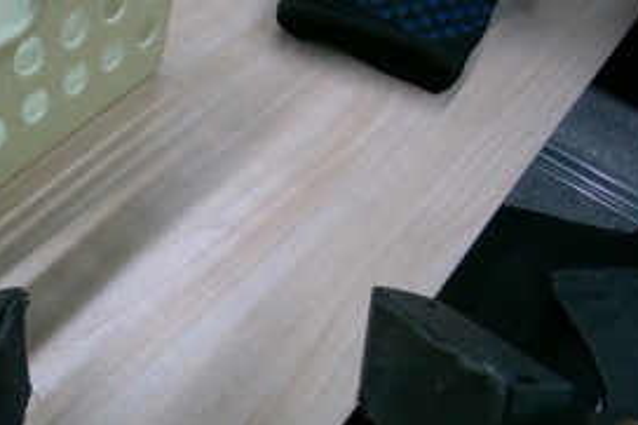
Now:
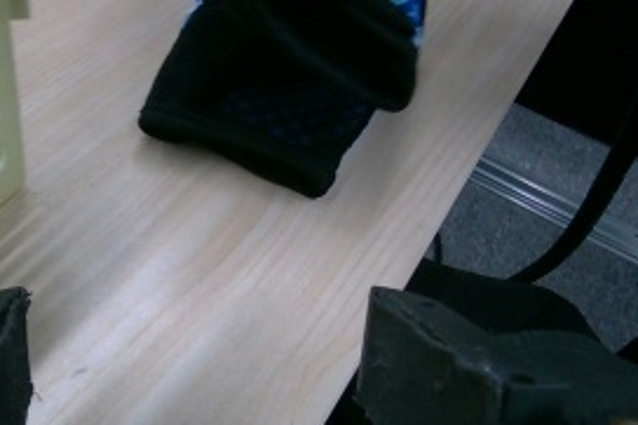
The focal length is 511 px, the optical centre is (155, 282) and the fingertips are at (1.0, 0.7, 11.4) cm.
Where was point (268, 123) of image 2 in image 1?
[400, 17]
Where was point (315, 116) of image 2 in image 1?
[446, 12]
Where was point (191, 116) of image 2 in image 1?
[331, 5]
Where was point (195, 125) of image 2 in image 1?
[335, 13]
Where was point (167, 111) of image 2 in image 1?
[307, 2]
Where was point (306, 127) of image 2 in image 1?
[436, 24]
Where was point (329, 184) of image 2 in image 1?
[454, 80]
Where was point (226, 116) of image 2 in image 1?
[361, 8]
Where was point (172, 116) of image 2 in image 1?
[312, 5]
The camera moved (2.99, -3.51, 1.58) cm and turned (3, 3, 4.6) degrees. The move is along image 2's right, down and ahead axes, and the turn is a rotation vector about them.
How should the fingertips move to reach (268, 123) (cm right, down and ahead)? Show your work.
Match in image 1: (400, 17)
Lens distortion: small
Corrected for the turn = (400, 17) rotated by (-3, -3, -4.6) degrees = (342, 39)
Parallax in y = 39 − 123 = -84 px
Pixels from centre = 39 − 282 = -243 px
Depth = (focal length × move down − pixels from centre × move ahead) / parallax = (511 × (-3.51) − (-243) × 1.58) / (-84) = (-1793.61 − (-383.94)) / (-84) = -1409.67 / (-84) = 16.8 cm
Right of the camera = (x − centre x) × depth / focal length = (268 − 155) × 16.8 / 511 = 3.7 cm
Down from the camera = (y − centre y) × depth / focal length = (123 − 282) × 16.8 / 511 = -5.2 cm
Offset = (right, down, depth) − fingertips = (3.7, -5.2, 16.8) − (1.0, 0.7, 11.4) = (2.7, -5.9, 5.4) cm
Is that point where the fingertips would close? no
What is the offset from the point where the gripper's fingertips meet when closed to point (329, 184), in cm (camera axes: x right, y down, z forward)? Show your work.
Match in image 1: (454, 80)
Lens distortion: small
Corrected for the turn = (454, 80) rotated by (-3, -3, -4.6) degrees = (399, 94)
Parallax in y = 94 − 184 = -90 px
Pixels from centre = 94 − 282 = -188 px
Depth = (focal length × move down − pixels from centre × move ahead) / parallax = (511 × (-3.51) − (-188) × 1.58) / (-90) = (-1793.61 − (-297.04)) / (-90) = -1496.57 / (-90) = 16.6 cm
Right of the camera = (x − centre x) × depth / focal length = (329 − 155) × 16.6 / 511 = 5.7 cm
Down from the camera = (y − centre y) × depth / focal length = (184 − 282) × 16.6 / 511 = -3.2 cm
Offset = (right, down, depth) − fingertips = (5.7, -3.2, 16.6) − (1.0, 0.7, 11.4) = (4.7, -3.9, 5.2) cm
Is that point where the fingertips would close? no
